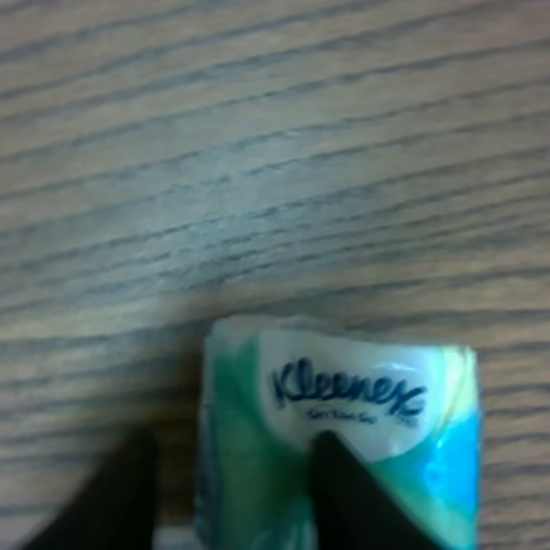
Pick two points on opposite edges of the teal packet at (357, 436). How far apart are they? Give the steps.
Actual span ~ 5.1 cm
Edges: (200, 432), (480, 440)
Apparent span = sqrt((480 - 200)**2 + (440 - 432)**2) = 280 px
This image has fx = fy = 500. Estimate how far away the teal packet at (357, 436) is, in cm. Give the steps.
Distance = focal length * actual span / apparent span = 500 * 5.1 / 280 = 9.1 cm
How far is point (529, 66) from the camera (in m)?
0.121
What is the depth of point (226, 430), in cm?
8.9
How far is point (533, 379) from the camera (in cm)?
11.5
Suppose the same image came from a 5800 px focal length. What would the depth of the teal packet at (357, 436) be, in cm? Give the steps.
Distance = focal length * actual span / apparent span = 5800 * 5.1 / 280 = 105.6 cm
